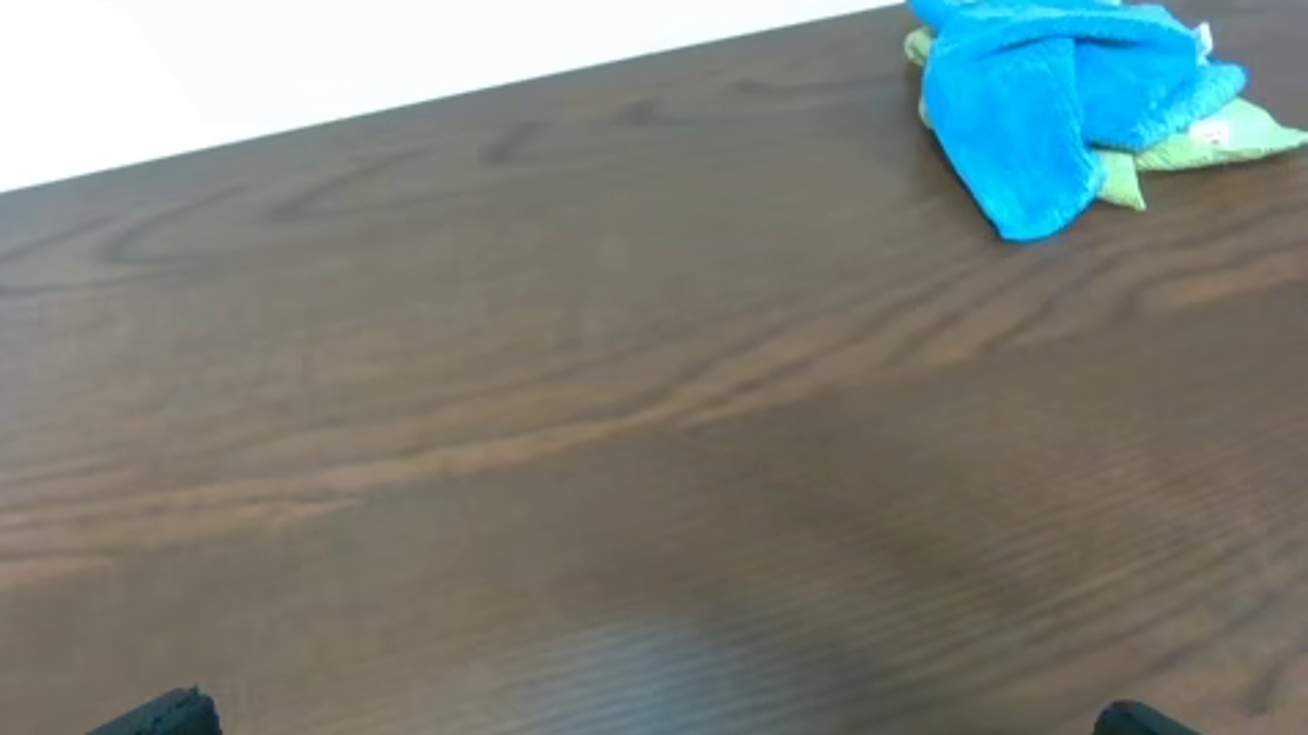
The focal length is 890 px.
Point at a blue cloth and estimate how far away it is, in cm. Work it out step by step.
Pixel: (1065, 75)
Endpoints: (942, 147), (1128, 6)
Size in pixels = √((1128 - 942)² + (147 - 6)²) = 233 px
True size ≈ 12.9 cm
Depth = focal length × true size / size in pixels = 890 × 12.9 / 233 = 49.3 cm
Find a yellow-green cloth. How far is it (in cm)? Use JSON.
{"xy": [1235, 138], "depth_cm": 47.5}
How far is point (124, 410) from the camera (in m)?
0.438
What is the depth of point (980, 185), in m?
0.463
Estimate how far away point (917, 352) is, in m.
0.408
